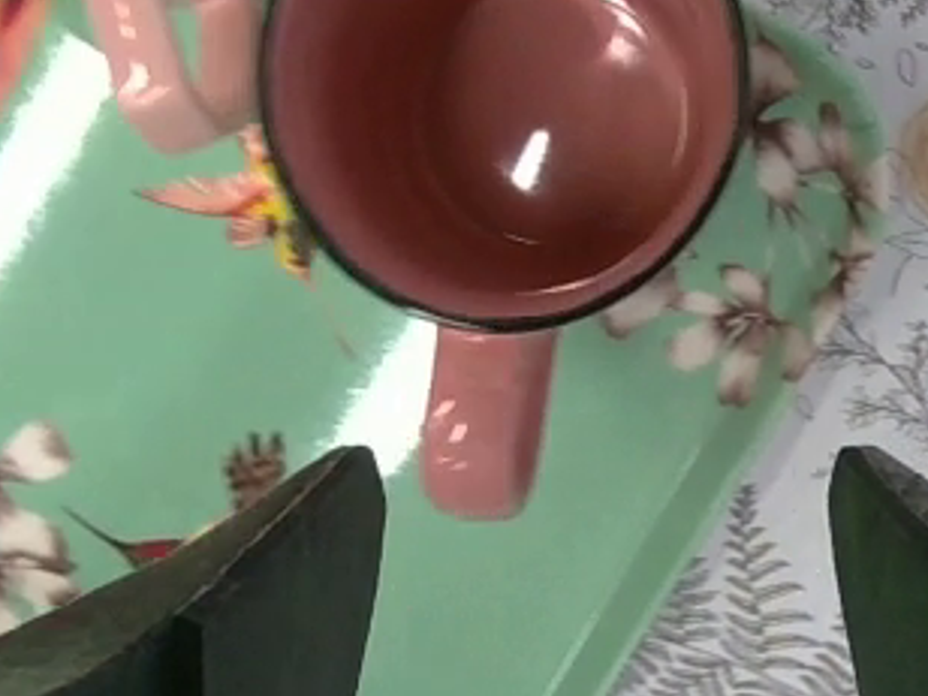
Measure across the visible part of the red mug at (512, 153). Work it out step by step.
True size ≈ 8.1 cm
Edges: (321, 242), (745, 46)
Size in pixels = √((745 - 321)² + (242 - 46)²) = 467 px
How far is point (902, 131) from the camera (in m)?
0.32
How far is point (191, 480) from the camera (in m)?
0.34
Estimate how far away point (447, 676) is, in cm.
34.3
